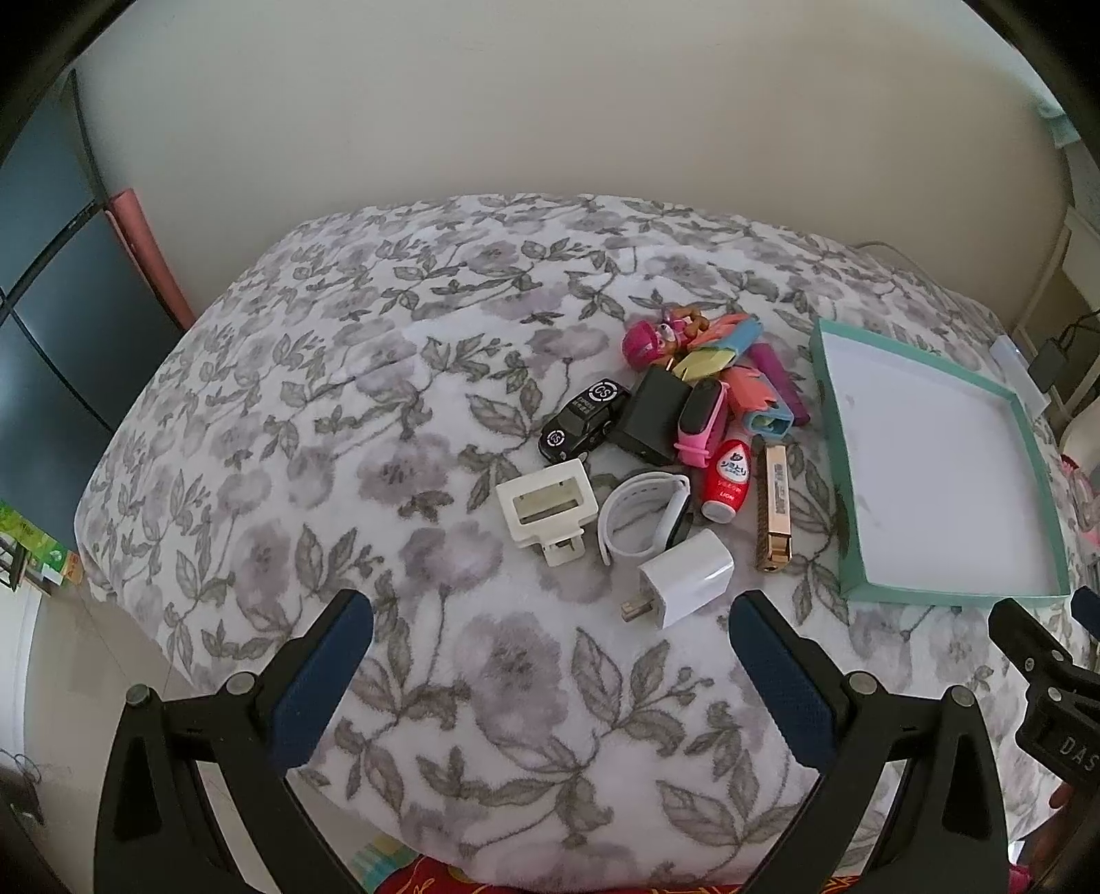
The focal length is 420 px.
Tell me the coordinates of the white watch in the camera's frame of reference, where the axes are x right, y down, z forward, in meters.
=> (0.057, 0.011, 0.249)
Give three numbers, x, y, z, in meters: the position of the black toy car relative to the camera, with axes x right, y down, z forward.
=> (0.019, -0.027, 0.267)
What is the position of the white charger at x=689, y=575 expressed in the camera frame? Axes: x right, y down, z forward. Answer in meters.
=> (0.067, 0.049, 0.190)
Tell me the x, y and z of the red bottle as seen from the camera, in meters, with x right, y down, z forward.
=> (0.109, 0.000, 0.240)
